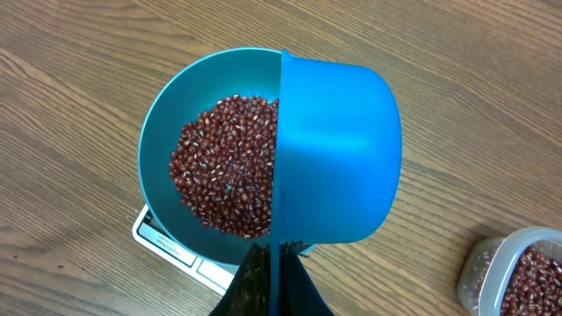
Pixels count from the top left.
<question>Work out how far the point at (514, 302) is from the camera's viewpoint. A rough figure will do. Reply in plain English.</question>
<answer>I'd estimate 10 in.</answer>
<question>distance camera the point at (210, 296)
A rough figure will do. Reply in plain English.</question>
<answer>About 12 in from the camera.</answer>
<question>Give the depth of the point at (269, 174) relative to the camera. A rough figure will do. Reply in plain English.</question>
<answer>That's 10 in.</answer>
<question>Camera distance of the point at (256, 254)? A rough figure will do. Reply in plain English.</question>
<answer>Roughly 3 in.</answer>
